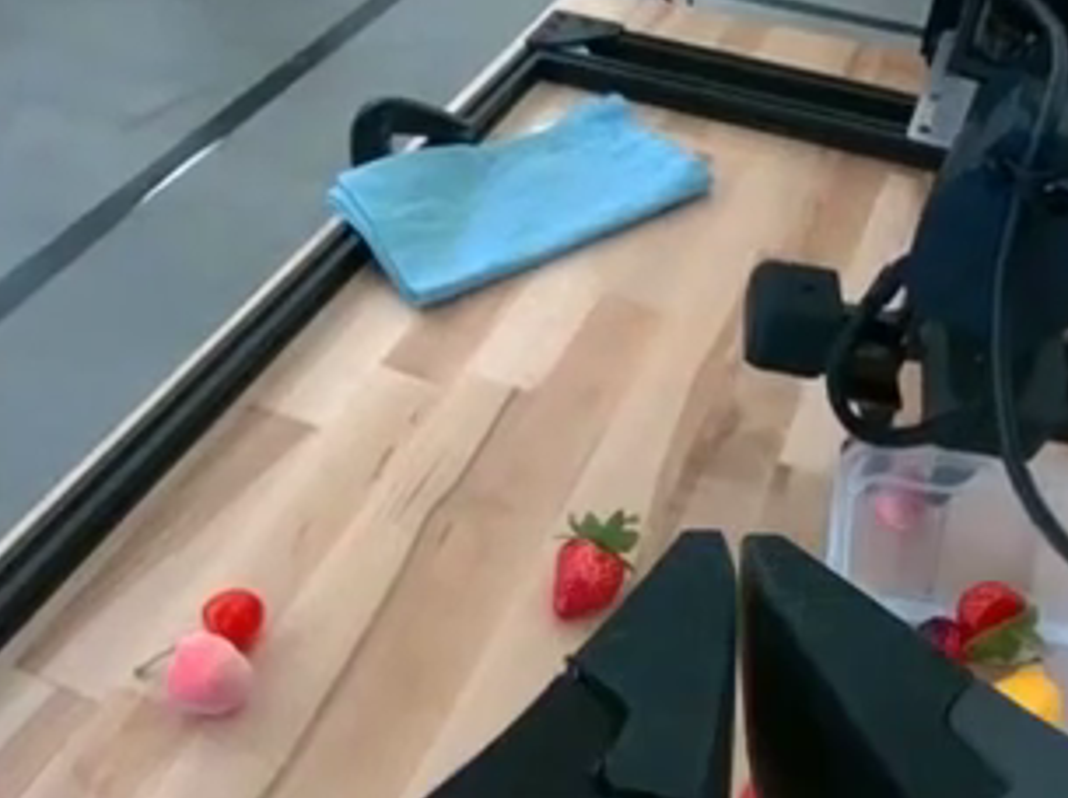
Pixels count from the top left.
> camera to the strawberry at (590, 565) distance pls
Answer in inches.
17.9
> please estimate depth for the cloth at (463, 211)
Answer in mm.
654
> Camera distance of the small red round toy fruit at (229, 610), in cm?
42.3
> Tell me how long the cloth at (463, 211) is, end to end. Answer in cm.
19.3
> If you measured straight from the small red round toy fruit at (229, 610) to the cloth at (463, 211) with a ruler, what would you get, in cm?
30.0
